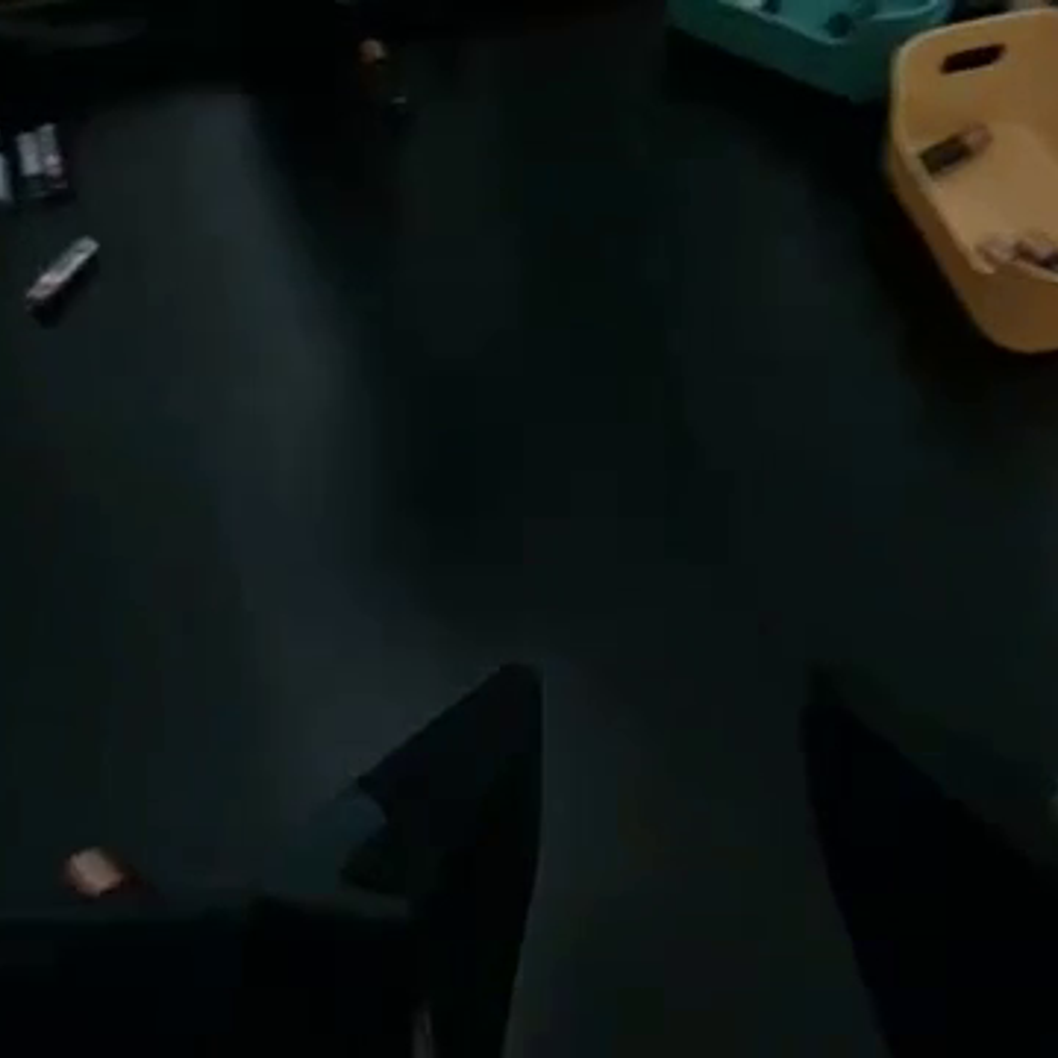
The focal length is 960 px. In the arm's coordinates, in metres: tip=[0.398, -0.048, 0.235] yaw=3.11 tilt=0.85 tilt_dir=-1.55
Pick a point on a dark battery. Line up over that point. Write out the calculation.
Dark battery: pixel (965, 145)
Going straight down, the gripper lands at: (644, 920)
Gap right in the image ≈ 0.166 m
Gap up in the image ≈ 0.352 m
Image right, in the arm's axes = (cos(yaw), sin(yaw)) = (cos(3.11), sin(3.11)) = (-1.000, 0.032)
Image up, in the arm's axes = (-sin(yaw), cos(yaw)) = (-0.032, -1.000)
Move = gap right × image right + gap up × image up = 0.166 × (-1.000, 0.032) + 0.352 × (-0.032, -1.000) = (-0.177, -0.347) m
New position = tip + move = (0.398, -0.048) + (-0.177, -0.347) = (0.221, -0.395) m
Length of the move = √((-0.177)² + (-0.347)²) = 0.390 m
Already lined up (within 0.02 m)? 0.390 ≥ 0.02, so no
